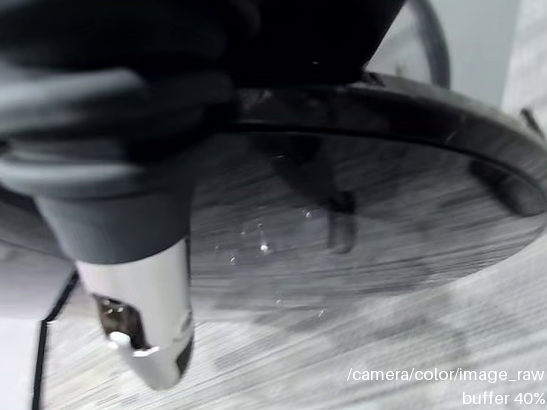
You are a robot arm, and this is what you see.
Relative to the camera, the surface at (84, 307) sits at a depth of 0.203 metres.
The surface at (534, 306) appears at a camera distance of 0.415 metres.
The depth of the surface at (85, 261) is 0.068 metres.
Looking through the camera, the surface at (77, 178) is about 0.053 metres away.
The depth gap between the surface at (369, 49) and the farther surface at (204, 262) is 0.077 metres.
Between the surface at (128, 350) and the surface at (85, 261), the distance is 0.036 metres.
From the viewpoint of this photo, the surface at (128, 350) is 0.085 metres away.
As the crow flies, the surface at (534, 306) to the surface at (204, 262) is 0.502 metres.
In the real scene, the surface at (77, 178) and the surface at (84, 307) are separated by 0.201 metres, point to point.
